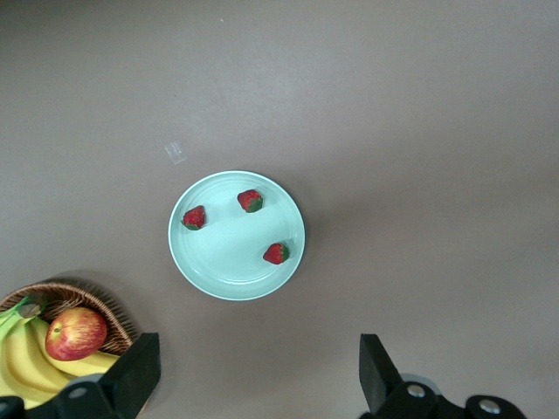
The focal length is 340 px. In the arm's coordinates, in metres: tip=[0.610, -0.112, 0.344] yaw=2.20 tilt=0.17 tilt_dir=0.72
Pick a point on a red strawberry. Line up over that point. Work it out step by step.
Red strawberry: pixel (251, 200)
Where the gripper would land: (271, 196)
Offset right in the picture ≈ -0.028 m
Offset up in the picture ≈ -0.002 m
Picture right, in the arm's axes = (cos(yaw), sin(yaw)) = (cos(2.20), sin(2.20)) = (-0.589, 0.808)
Picture up, in the arm's axes = (-sin(yaw), cos(yaw)) = (-0.808, -0.589)
Move = offset right × picture right + offset up × picture up = -0.028 × (-0.589, 0.808) + (-0.002) × (-0.808, -0.589) = (0.018, -0.021) m
Target = tip + move = (0.610, -0.112) + (0.018, -0.021) = (0.628, -0.133) m
Length of the move = √(0.018² + (-0.021)²) = 0.028 m
Lined up already (within 0.02 m)? 0.028 ≥ 0.02, so no
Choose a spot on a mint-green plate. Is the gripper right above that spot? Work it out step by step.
Mint-green plate: pixel (218, 257)
Where the gripper would land: (271, 196)
Offset right in the picture ≈ -0.083 m
Offset up in the picture ≈ -0.093 m
Picture right, in the arm's axes = (cos(yaw), sin(yaw)) = (cos(2.20), sin(2.20)) = (-0.589, 0.808)
Picture up, in the arm's axes = (-sin(yaw), cos(yaw)) = (-0.808, -0.589)
Move = offset right × picture right + offset up × picture up = -0.083 × (-0.589, 0.808) + (-0.093) × (-0.808, -0.589) = (0.124, -0.012) m
Target = tip + move = (0.610, -0.112) + (0.124, -0.012) = (0.734, -0.124) m
Length of the move = √(0.124² + (-0.012)²) = 0.125 m
Lined up (within 0.02 m)? 0.125 ≥ 0.02, so no
